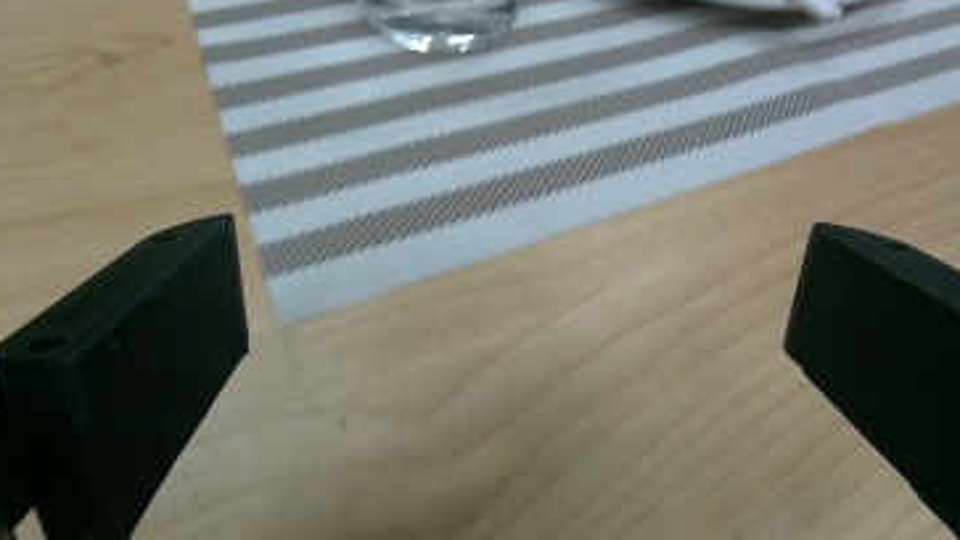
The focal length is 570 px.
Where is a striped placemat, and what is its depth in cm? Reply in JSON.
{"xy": [419, 162], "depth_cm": 18.0}
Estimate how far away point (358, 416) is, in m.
0.134
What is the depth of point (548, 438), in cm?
13.4
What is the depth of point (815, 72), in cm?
22.5
